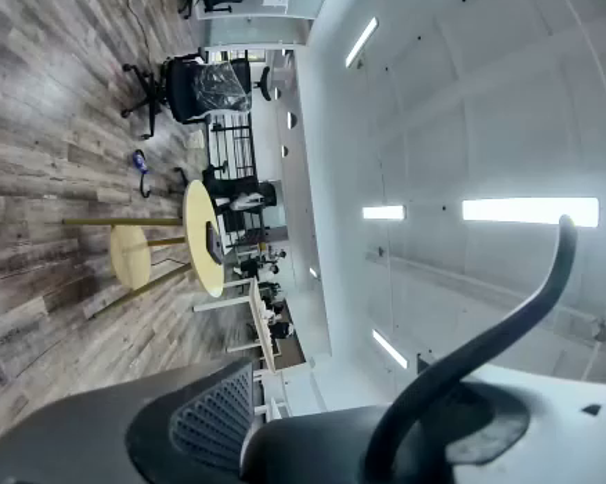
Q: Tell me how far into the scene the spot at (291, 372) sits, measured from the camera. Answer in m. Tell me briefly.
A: Around 5.64 m.
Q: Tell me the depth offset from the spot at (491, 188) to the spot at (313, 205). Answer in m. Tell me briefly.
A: 3.06 m more distance.
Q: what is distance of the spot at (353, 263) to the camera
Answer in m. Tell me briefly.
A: Somewhere near 5.59 m.
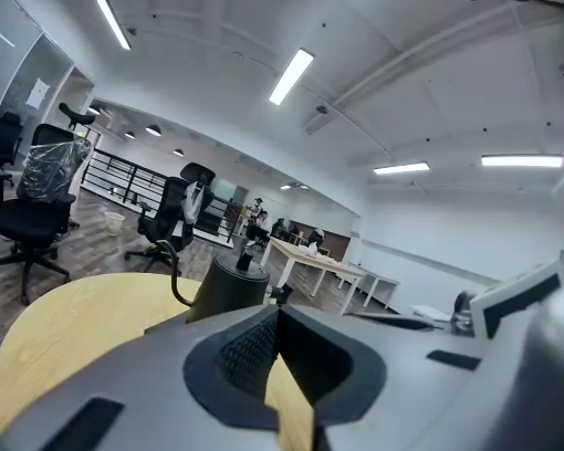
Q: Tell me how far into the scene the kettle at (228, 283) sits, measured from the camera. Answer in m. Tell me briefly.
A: Around 0.26 m.
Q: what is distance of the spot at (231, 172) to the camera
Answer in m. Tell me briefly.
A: Somewhere near 5.57 m.
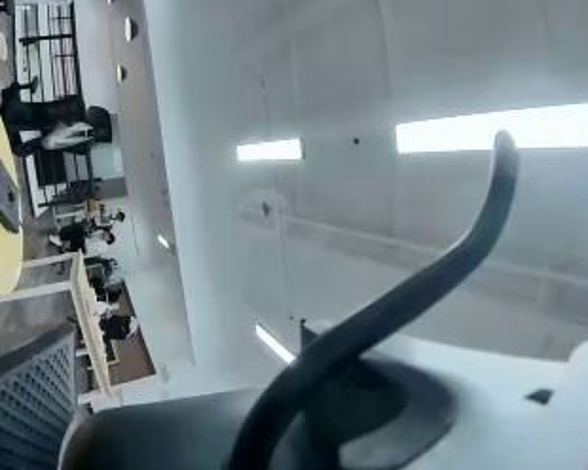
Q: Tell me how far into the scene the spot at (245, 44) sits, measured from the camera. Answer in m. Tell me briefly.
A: Around 4.42 m.
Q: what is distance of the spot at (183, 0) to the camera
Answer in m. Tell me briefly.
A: Somewhere near 3.92 m.
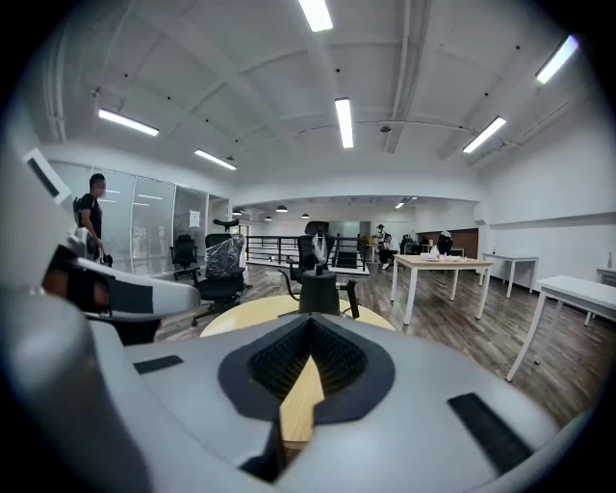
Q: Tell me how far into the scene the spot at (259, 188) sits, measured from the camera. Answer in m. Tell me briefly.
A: Around 5.11 m.
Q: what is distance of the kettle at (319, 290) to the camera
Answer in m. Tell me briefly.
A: Somewhere near 0.45 m.
